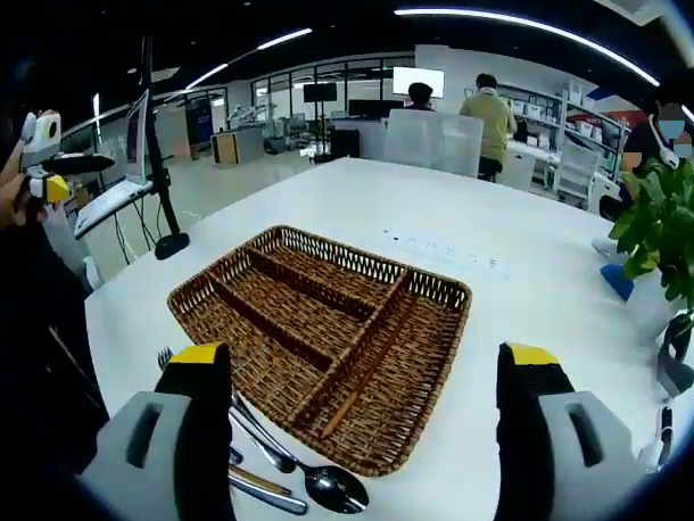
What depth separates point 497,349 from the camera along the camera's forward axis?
0.854 feet

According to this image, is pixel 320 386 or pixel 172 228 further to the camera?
pixel 172 228

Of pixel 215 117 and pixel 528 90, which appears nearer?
pixel 528 90

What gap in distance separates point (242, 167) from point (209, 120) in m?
2.547

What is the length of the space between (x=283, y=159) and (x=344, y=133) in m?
1.380

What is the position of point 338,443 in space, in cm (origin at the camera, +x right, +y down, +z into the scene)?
(-1.1, 17.7, 18.3)

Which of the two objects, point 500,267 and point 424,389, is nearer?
point 424,389

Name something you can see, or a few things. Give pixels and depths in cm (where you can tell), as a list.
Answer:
- big white bench (529, 251): 44.0 cm
- brown woven basket (322, 333): 29.6 cm
- green plant (664, 229)
- thin brown stick (348, 405): 21.4 cm

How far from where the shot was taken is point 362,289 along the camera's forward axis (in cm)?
35.7

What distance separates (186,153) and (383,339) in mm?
7022

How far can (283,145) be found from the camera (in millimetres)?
5019

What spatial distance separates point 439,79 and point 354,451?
339.0 cm

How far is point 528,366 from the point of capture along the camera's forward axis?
2.74 inches

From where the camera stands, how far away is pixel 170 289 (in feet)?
1.195

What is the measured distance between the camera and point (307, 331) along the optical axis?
299 mm

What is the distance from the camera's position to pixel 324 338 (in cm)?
29.0

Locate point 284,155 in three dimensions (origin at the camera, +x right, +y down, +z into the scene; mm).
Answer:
(-1400, -2314, 4859)

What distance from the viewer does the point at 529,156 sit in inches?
74.92
